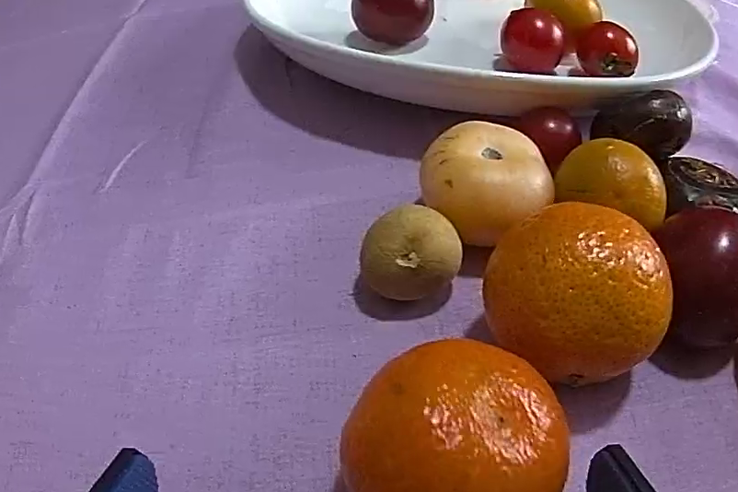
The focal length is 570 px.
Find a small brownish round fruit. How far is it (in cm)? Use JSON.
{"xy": [410, 251], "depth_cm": 15.4}
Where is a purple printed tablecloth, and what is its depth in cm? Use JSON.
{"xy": [22, 240], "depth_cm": 19.8}
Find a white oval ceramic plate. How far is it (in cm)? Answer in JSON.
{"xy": [298, 10], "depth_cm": 29.3}
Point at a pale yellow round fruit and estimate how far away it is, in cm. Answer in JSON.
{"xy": [487, 182], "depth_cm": 16.2}
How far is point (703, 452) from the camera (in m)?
0.13
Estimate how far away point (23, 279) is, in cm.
18.3
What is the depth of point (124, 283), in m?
0.18
